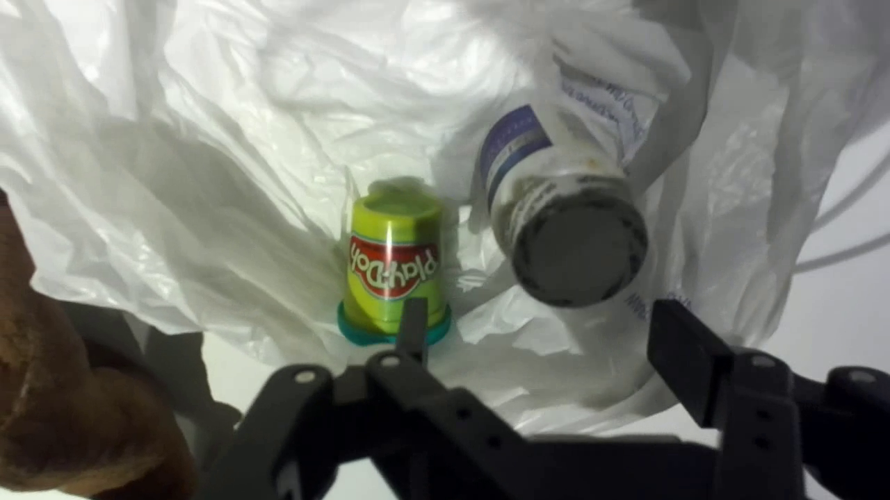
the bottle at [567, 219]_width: 0.042 m
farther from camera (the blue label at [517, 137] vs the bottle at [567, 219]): the blue label
